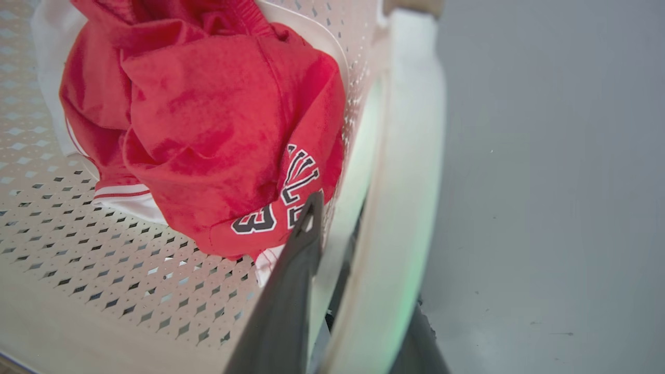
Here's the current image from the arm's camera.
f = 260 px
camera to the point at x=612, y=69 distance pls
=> 31.3 cm
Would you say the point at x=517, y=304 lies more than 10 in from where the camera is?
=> yep
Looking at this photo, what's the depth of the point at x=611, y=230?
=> 33.3 cm
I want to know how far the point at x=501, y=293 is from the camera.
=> 35.1 cm
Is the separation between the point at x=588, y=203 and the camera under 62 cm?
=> yep
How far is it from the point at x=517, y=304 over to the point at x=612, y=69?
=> 33.8 cm
